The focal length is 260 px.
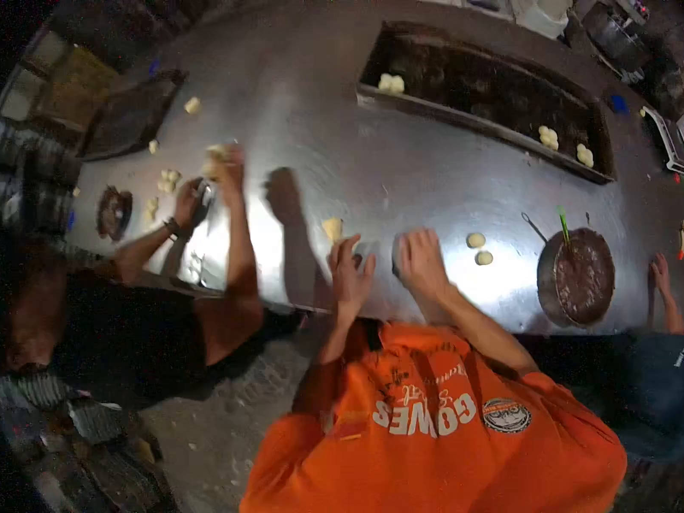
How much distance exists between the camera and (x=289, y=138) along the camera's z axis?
0.629 m

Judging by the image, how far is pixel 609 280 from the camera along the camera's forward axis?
442 mm

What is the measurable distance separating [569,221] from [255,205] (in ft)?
2.778

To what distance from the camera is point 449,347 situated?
0.368m

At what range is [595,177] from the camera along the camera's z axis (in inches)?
18.73

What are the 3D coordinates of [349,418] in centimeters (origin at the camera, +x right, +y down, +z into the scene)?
(0.5, 17.5, 24.8)

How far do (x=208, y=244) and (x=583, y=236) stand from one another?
97.8 centimetres

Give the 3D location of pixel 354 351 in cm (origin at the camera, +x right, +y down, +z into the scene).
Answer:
(2.1, 17.7, 47.2)

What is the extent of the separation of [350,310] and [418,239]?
0.191m

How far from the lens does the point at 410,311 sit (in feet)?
1.809

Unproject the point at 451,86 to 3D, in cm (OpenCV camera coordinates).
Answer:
(28.1, -46.4, 55.5)

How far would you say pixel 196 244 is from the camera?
64.0 cm

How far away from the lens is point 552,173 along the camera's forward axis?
51.8 centimetres

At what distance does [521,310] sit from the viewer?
0.504m

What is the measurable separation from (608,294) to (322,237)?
0.807 metres

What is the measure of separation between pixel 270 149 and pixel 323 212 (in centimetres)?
24.1

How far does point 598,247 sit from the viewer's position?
1.467ft
